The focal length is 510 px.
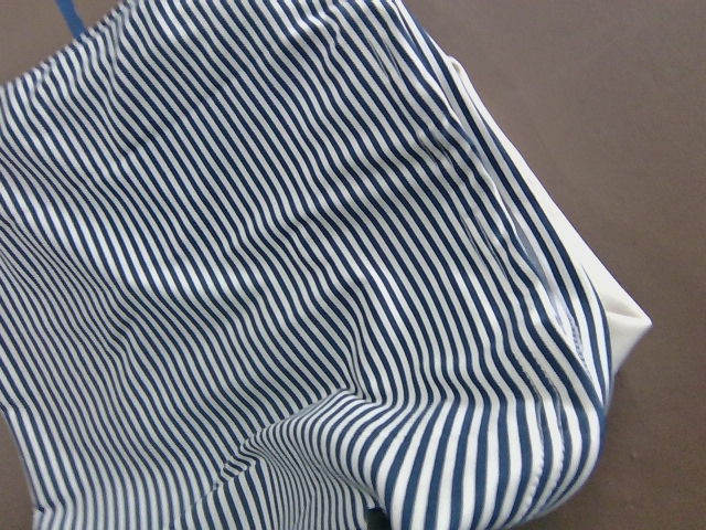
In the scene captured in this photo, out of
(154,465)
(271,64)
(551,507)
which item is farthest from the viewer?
(154,465)

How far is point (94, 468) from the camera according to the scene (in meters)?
0.300

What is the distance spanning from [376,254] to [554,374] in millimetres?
104

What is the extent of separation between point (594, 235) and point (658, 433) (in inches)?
3.95

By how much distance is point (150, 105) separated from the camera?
0.946ft

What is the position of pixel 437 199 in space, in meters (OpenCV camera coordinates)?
(0.043, -0.033, 0.262)

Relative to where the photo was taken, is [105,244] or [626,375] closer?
[626,375]

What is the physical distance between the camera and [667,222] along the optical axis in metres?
0.244

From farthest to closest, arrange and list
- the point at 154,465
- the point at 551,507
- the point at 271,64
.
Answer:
1. the point at 154,465
2. the point at 271,64
3. the point at 551,507

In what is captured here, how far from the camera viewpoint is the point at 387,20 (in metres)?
0.257

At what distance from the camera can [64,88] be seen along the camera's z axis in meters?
0.297

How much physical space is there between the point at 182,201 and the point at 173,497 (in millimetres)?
167

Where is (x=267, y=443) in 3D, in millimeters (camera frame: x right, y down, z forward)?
(-47, 97, 276)

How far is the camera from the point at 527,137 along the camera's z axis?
256mm

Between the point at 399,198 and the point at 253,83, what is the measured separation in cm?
10.1

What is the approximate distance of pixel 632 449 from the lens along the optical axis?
248 mm

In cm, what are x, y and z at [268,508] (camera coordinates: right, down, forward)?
(-4.5, 12.9, 26.9)

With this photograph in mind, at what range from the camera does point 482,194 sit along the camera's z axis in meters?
0.256

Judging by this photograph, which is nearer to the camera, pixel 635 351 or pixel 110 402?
pixel 635 351

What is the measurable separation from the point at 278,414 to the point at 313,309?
0.204 ft

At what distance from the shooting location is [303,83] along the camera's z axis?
269 mm

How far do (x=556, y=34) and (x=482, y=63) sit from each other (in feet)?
0.123

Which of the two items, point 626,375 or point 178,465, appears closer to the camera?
point 626,375
